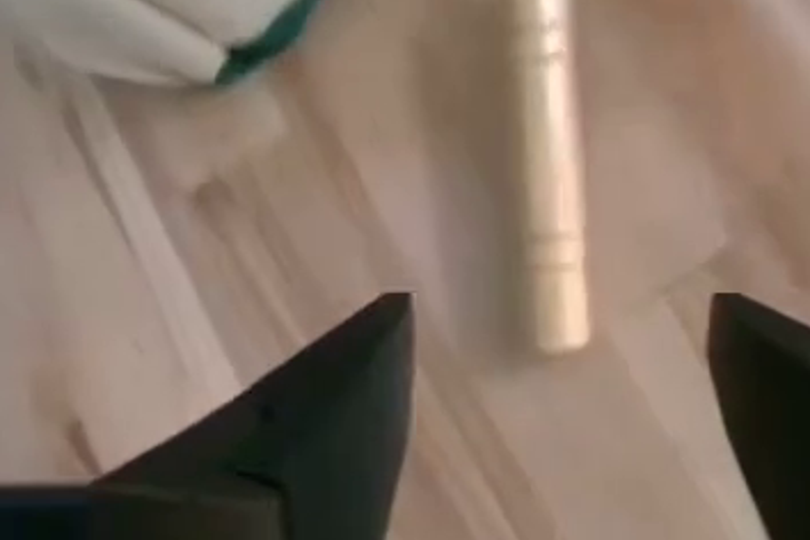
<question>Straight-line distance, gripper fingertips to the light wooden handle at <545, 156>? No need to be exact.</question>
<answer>3 in</answer>
